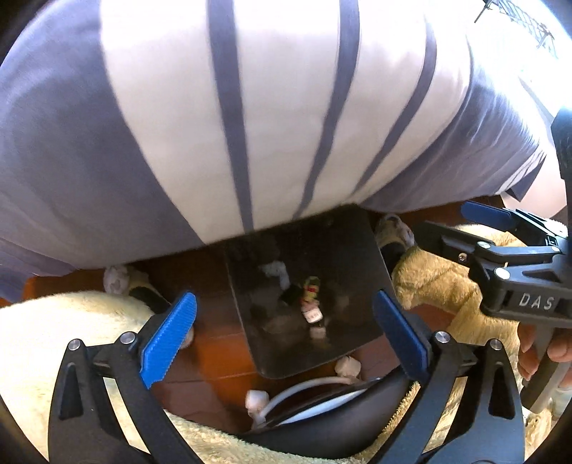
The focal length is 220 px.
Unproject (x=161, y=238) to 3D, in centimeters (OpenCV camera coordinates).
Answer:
(-11.1, 0.8, 17.3)

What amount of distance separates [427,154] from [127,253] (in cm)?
30.0

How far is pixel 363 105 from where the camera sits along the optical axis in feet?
0.33

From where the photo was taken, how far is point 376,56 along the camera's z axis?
2.89 inches

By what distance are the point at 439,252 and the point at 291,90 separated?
11.6 centimetres

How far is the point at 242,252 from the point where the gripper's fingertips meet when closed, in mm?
132

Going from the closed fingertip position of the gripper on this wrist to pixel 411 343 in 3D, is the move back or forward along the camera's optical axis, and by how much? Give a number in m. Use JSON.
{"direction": "back", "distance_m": 0.066}

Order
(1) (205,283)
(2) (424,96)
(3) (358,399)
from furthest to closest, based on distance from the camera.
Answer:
(1) (205,283) → (3) (358,399) → (2) (424,96)

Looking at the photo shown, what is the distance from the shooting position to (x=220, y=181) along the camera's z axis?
0.13 m

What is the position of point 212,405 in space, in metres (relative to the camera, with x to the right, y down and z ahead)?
(-0.158, 0.375, 0.338)

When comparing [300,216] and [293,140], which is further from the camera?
[300,216]

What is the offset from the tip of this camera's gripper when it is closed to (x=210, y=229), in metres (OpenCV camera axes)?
(-0.068, -0.035, 0.058)

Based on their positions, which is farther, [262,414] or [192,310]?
[262,414]

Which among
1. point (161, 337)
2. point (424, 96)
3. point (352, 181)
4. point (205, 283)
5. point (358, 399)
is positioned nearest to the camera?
point (161, 337)

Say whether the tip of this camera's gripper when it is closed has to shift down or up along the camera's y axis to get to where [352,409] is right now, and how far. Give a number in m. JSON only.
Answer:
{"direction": "down", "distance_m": 0.201}

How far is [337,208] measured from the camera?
295mm

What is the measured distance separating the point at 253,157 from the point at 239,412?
486 millimetres

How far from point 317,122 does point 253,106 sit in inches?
1.47

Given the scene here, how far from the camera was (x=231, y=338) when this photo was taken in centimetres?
40.2

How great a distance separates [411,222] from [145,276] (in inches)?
25.14

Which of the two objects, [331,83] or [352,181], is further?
[352,181]

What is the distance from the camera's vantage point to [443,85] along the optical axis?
0.09 m

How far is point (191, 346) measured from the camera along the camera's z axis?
15.10 inches

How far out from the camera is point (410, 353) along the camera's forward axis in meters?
0.06

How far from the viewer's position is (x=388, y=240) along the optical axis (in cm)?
47.3

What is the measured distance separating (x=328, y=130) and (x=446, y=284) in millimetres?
329

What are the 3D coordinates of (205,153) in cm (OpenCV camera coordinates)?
(-4.1, -3.9, 10.2)
